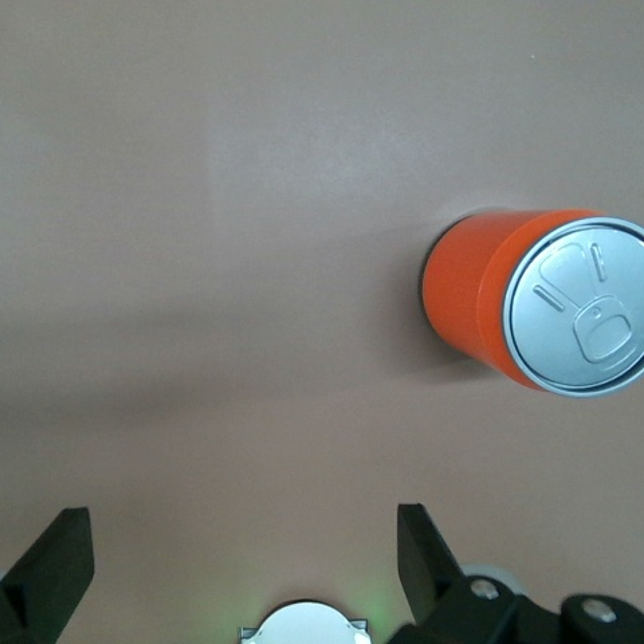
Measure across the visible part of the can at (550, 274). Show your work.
True span ≈ 16.6 cm
Opposite edges: (550, 211), (550, 391)
Span in pixels = 391 − 211 = 180 px
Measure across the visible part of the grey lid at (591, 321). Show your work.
True span ≈ 16.3 cm
Opposite edges: (591, 218), (591, 395)
Span in pixels = 395 − 218 = 177 px
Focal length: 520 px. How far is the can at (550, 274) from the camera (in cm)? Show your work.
Depth = focal length × true span / span in pixels = 520 × 16.6 / 180 = 48.0 cm
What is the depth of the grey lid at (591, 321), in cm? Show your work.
Depth = focal length × true span / span in pixels = 520 × 16.3 / 177 = 47.9 cm
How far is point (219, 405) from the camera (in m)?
0.673
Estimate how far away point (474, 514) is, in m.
0.722
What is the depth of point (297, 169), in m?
0.622
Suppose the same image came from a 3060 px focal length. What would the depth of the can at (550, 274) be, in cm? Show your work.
Depth = focal length × true span / span in pixels = 3060 × 16.6 / 180 = 282.2 cm
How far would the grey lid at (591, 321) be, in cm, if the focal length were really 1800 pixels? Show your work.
Depth = focal length × true span / span in pixels = 1800 × 16.3 / 177 = 165.8 cm
